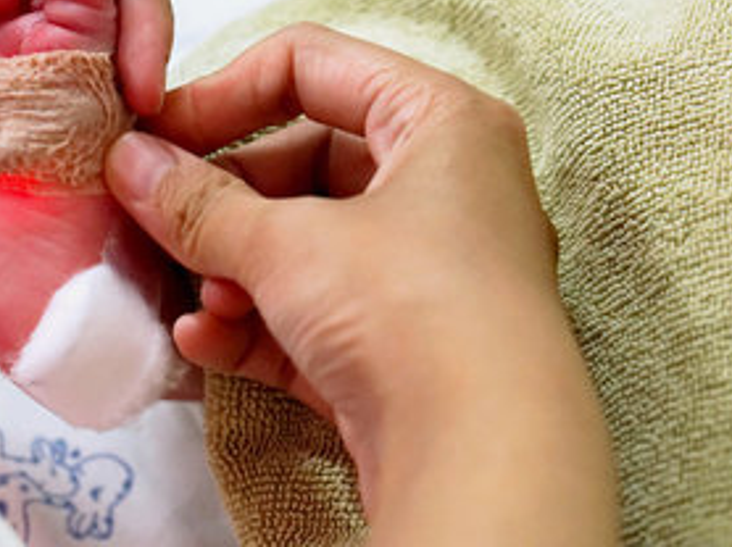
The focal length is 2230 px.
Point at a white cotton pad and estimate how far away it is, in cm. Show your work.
Location: (96, 351)
Edges: (69, 422), (125, 280)
Size in the image = √((125 − 69)² + (422 − 280)²) = 153 px
Real size ≈ 2.4 cm
Depth = focal length × real size / size in the image = 2230 × 2.4 / 153 = 35.0 cm
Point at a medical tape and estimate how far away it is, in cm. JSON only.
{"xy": [30, 124], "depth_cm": 34.7}
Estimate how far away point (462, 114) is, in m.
0.33
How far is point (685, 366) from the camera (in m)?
0.33
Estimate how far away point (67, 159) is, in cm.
35.0
